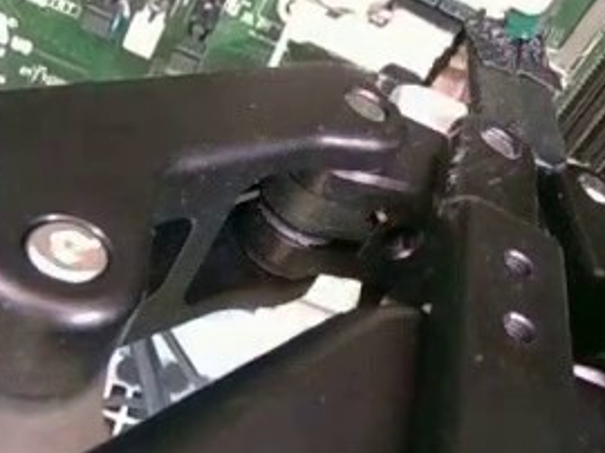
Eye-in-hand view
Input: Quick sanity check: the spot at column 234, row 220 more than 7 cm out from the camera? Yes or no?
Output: Yes.
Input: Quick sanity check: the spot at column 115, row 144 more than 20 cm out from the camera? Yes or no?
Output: No.
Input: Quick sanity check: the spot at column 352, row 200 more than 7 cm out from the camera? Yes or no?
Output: Yes.
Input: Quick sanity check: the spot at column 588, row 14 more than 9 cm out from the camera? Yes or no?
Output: Yes.
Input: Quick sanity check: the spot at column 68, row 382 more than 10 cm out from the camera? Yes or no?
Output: No.
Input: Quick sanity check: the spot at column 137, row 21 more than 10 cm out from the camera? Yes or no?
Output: Yes.
